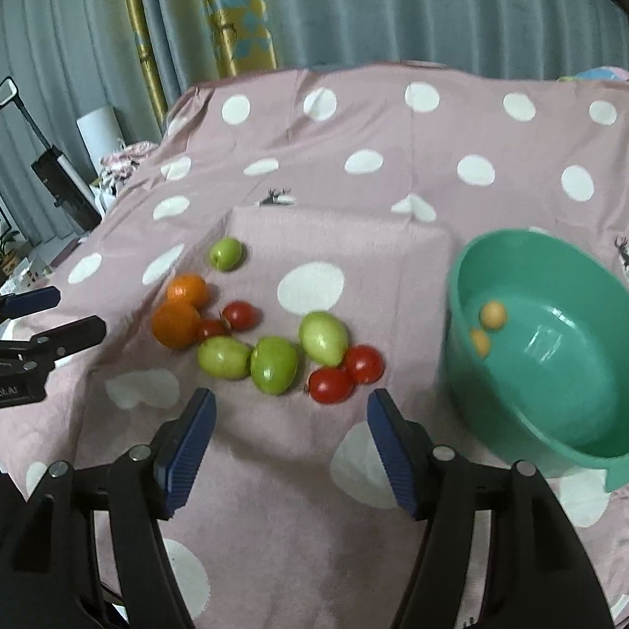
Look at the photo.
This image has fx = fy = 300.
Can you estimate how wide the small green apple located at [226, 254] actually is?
My estimate is 4.2 centimeters.
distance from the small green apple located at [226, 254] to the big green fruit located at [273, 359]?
My estimate is 16.2 centimeters.
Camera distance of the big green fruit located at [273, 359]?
Around 21.1 centimeters.
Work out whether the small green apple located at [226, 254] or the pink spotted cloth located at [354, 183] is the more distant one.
It would be the pink spotted cloth.
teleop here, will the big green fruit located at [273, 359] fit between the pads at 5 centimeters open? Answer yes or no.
Yes.
